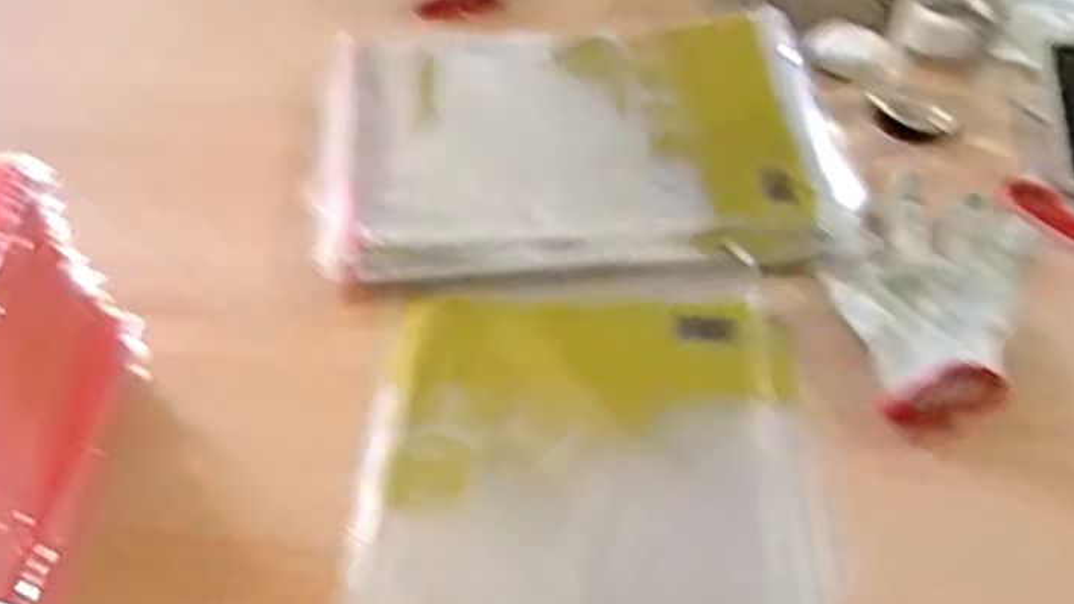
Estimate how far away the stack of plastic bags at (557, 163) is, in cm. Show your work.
Opposite edges: (312, 208), (862, 180)
Actual span: about 38.2 cm
Apparent span = sqrt((862 - 312)^2 + (208 - 180)^2) = 551 px
Focal length: about 1110 px
Distance = focal length * actual span / apparent span = 1110 * 38.2 / 551 = 77.0 cm
